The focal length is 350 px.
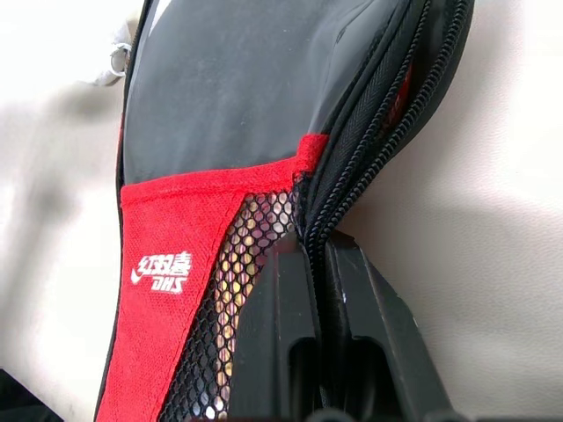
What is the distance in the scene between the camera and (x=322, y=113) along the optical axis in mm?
92

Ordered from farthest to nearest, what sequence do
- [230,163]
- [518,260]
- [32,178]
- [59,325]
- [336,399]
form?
[32,178] → [59,325] → [230,163] → [518,260] → [336,399]

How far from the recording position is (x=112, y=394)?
0.13 metres

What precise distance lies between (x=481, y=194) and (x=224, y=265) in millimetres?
80

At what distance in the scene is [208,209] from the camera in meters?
0.12

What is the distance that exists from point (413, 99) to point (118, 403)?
143 millimetres

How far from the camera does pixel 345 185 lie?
0.08m

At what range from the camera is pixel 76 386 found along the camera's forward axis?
204mm

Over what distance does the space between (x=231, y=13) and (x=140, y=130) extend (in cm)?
6.9

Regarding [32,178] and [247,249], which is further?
[32,178]

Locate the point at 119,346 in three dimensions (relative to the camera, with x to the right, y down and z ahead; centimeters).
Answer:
(-6.3, 5.5, 13.8)

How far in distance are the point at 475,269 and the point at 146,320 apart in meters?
0.11

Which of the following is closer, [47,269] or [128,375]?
[128,375]

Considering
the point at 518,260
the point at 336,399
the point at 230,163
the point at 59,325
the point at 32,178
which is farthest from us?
the point at 32,178

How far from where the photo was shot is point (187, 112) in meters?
0.15

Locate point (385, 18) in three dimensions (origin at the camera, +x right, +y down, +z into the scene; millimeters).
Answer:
(28, -50, 89)

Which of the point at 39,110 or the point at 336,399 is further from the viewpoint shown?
the point at 39,110

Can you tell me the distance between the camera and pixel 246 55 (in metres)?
0.14

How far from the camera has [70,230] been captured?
253 millimetres

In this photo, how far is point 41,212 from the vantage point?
0.28 meters

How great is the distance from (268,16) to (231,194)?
0.08 meters

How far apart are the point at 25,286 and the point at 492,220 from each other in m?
0.32

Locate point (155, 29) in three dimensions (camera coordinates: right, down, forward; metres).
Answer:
(-0.064, -0.095, 0.181)
